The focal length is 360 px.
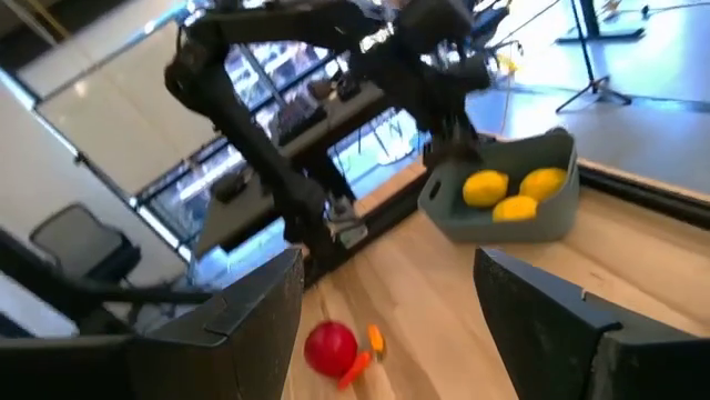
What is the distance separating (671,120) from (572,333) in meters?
2.303

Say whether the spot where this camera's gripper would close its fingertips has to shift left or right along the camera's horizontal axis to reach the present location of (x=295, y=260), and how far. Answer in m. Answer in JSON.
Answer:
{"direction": "left", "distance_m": 0.028}

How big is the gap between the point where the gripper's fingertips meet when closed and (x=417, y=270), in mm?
447

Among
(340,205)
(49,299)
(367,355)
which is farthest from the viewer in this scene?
(340,205)

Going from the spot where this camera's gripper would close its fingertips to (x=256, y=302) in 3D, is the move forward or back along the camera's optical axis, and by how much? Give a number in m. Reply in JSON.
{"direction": "back", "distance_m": 0.041}

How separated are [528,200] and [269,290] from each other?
0.446 m

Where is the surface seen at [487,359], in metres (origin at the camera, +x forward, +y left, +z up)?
(0.376, -0.132, -0.168)

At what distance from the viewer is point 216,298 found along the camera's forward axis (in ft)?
0.232

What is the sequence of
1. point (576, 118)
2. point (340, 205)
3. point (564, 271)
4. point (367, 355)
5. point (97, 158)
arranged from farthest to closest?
point (97, 158)
point (576, 118)
point (340, 205)
point (367, 355)
point (564, 271)

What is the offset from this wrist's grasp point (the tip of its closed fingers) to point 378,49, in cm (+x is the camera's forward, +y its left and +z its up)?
(29.8, -0.8, 19.0)

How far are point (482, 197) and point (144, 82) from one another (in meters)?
3.068

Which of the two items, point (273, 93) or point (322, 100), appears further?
point (273, 93)

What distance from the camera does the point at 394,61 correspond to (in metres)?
0.415

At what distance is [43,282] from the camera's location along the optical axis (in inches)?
20.41

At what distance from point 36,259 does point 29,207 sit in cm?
302.5

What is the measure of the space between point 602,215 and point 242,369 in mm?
496

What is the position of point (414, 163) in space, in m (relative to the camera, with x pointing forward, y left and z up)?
(0.836, -0.121, 0.084)

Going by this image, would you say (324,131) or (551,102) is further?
(551,102)

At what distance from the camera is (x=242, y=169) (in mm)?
1203

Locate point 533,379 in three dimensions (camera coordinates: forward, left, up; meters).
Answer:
(0.077, -0.037, -0.039)

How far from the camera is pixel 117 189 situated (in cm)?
293.3

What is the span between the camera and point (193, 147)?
3040mm

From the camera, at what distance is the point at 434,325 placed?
448 mm

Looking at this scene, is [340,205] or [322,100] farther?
[322,100]

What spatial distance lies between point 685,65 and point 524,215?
7.994 feet

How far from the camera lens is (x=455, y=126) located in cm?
42.9

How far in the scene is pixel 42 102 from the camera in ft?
8.582
